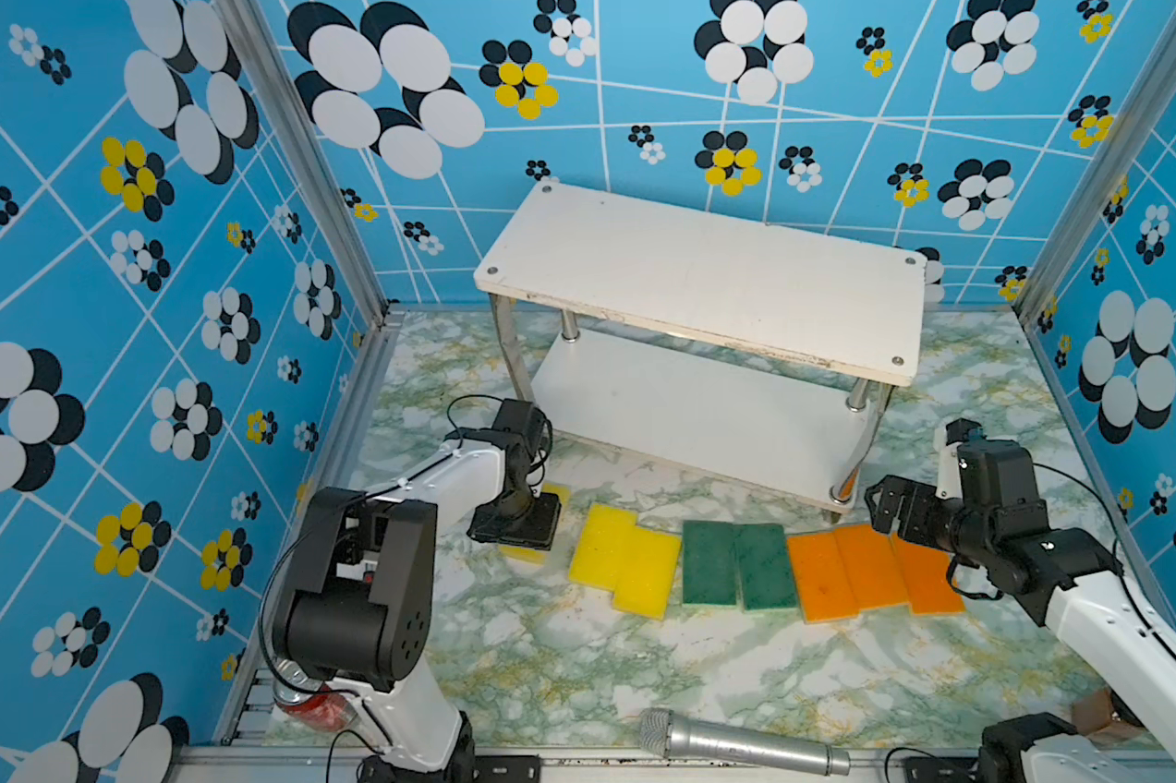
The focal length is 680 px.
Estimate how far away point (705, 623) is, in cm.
87.8
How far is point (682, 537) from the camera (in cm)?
92.5
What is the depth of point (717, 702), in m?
0.82
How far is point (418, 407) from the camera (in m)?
1.09
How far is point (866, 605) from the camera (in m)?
0.87
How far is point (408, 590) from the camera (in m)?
0.48
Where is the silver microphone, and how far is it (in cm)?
(662, 730), 75.8 cm
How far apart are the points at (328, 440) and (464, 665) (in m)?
0.47
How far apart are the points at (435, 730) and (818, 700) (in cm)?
44.7
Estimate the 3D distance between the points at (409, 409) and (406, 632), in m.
0.66
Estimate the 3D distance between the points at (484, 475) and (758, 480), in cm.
40.5
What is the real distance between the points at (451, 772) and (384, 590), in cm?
29.3
